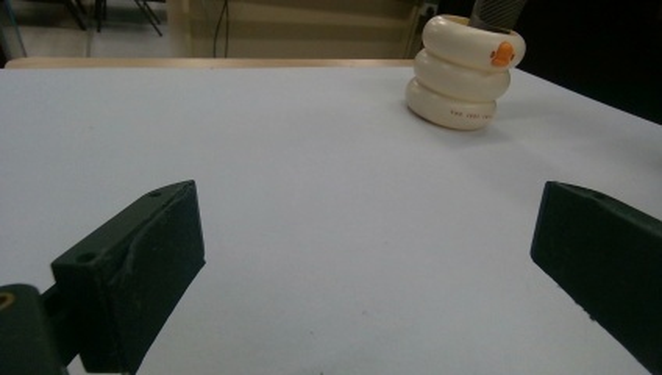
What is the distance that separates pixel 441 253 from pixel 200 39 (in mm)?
1527

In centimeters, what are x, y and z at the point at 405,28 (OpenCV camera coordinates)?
(40.8, -87.6, 186.1)

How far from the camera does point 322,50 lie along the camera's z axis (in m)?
1.721

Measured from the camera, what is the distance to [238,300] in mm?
162

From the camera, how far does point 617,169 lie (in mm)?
359

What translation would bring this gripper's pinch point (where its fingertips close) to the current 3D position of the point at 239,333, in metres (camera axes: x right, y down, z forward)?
(-0.050, 0.062, 0.037)

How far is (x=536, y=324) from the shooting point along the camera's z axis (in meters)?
0.179

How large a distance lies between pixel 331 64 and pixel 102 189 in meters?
0.420

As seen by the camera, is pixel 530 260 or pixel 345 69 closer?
pixel 530 260

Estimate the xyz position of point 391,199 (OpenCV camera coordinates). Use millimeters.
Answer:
(44, 8, 248)

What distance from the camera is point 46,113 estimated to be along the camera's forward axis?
26.0 centimetres

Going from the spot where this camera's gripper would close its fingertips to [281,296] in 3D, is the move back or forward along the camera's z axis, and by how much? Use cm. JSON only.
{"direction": "forward", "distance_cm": 5.6}

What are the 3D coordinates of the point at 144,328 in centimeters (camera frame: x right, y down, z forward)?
(-3.7, 2.8, 6.6)

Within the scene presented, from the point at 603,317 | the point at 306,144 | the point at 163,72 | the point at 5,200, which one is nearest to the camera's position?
the point at 603,317

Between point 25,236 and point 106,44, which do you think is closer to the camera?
point 25,236

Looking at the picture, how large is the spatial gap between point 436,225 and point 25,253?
0.229 m

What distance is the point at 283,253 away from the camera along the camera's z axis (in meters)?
0.189

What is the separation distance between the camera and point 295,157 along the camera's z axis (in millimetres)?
271

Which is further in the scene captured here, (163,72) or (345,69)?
(345,69)

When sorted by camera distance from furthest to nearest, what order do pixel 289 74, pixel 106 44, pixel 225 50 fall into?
1. pixel 106 44
2. pixel 225 50
3. pixel 289 74

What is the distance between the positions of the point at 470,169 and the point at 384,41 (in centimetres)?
174.2

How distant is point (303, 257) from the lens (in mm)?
190

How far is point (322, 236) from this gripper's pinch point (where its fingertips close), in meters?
0.099

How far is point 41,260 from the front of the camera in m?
0.159

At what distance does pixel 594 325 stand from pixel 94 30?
3.433m

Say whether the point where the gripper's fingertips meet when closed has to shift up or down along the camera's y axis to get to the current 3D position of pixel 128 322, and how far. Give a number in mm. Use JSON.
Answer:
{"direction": "down", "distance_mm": 23}

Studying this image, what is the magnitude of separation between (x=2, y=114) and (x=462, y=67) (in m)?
0.386
